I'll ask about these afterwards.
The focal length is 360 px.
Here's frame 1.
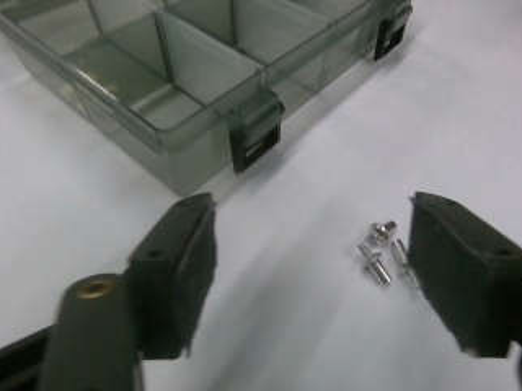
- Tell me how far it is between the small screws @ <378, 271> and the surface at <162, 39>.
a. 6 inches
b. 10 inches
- a
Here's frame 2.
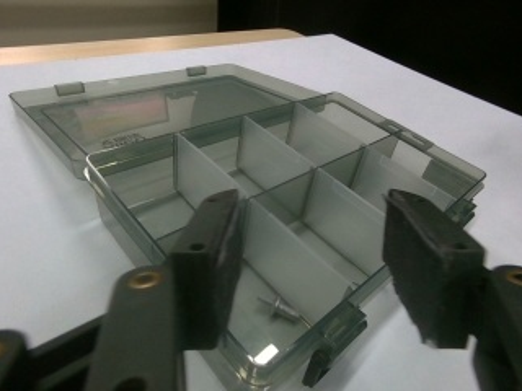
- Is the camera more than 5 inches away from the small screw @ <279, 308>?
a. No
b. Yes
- b
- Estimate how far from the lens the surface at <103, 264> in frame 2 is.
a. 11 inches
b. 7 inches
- b
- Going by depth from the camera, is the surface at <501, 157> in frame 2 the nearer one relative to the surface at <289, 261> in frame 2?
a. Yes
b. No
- b
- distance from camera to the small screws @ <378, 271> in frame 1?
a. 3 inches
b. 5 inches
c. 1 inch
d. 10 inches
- b
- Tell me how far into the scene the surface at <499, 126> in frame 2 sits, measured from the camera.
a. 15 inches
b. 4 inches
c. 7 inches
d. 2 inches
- a
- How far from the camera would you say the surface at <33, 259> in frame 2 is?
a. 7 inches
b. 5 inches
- a
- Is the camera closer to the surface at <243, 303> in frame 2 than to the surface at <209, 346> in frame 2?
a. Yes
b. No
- b
